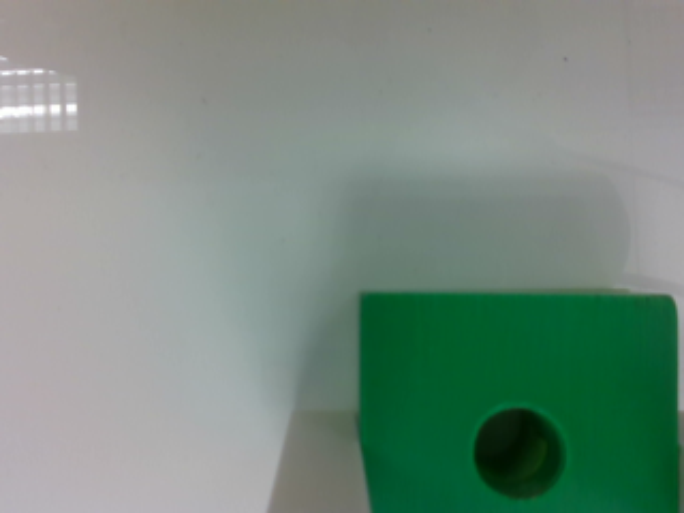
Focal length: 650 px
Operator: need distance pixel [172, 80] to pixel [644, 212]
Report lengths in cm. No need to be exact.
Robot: I'd say 11 cm.
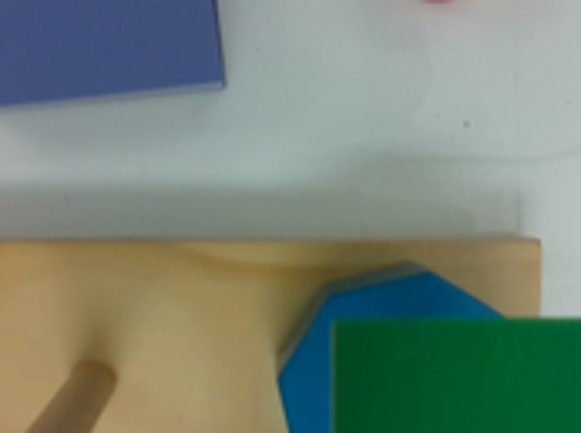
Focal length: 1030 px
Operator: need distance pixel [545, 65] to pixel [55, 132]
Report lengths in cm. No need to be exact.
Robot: I'd say 16 cm.
